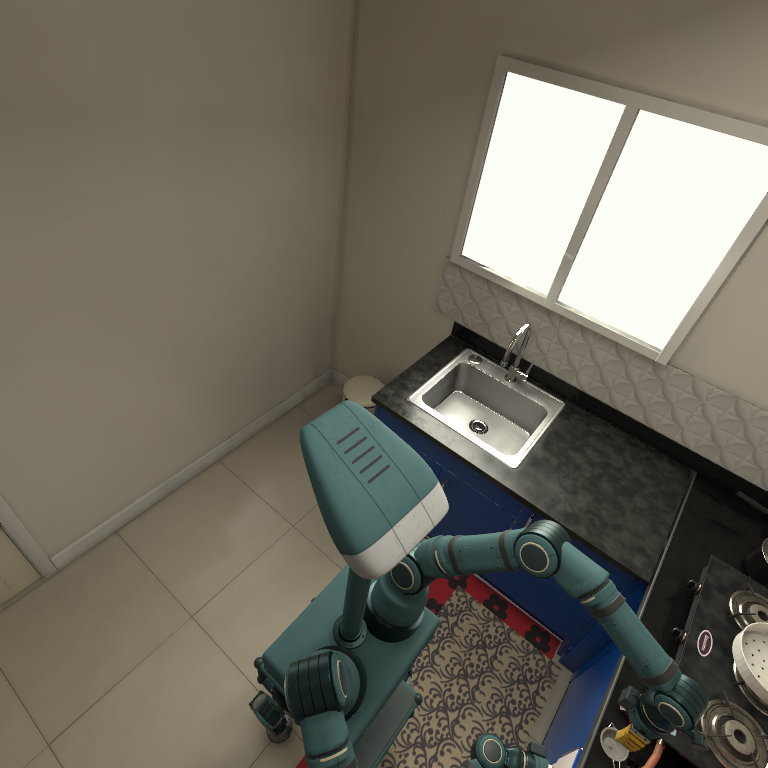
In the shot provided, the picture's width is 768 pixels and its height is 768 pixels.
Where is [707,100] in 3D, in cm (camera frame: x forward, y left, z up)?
(140.0, -93.5, 81.9)

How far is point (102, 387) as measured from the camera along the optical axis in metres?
1.915

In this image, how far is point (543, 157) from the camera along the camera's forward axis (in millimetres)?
1747

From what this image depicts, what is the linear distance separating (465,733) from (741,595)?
1168 mm

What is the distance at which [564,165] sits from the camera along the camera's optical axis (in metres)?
1.716

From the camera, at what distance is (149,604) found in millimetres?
2153

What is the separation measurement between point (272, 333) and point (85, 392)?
952mm

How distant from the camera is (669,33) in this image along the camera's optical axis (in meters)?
1.381

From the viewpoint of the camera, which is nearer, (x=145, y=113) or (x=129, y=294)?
(x=145, y=113)

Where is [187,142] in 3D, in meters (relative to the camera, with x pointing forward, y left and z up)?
(1.678, 0.681, 0.836)

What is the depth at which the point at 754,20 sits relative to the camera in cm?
126.4

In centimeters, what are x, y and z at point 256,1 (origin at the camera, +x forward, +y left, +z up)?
(161.6, 42.5, 127.6)

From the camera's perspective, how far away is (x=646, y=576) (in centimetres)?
161.1

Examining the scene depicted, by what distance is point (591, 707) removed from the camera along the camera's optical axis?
164.4cm

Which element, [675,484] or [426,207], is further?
[426,207]

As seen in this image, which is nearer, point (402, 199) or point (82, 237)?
point (82, 237)

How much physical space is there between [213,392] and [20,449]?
844 millimetres

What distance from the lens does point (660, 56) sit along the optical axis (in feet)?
4.652

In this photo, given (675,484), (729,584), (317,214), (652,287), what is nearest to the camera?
(729,584)

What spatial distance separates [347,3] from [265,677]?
2.554 meters

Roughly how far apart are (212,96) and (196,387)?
49.09 inches

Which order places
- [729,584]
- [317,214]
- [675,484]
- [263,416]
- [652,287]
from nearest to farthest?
[729,584] < [652,287] < [675,484] < [317,214] < [263,416]

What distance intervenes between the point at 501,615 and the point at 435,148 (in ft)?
6.971
